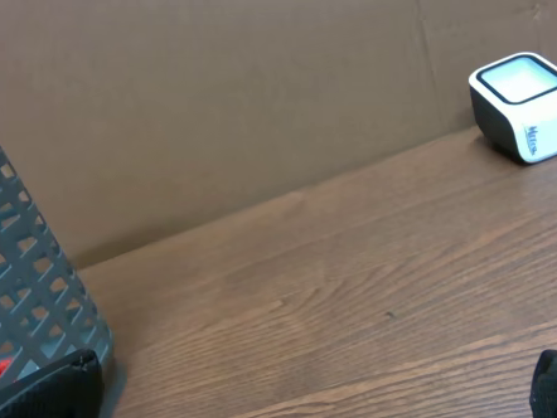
(1) Sliding the small white box seen at <532, 107> straight sideways out of the frame, which way is the shorter trip, left or right?
Solution: Right.
(2) If I poke the small white box seen at <532, 107> on its left side, will it slide toward the centre of the photo?
Solution: No.
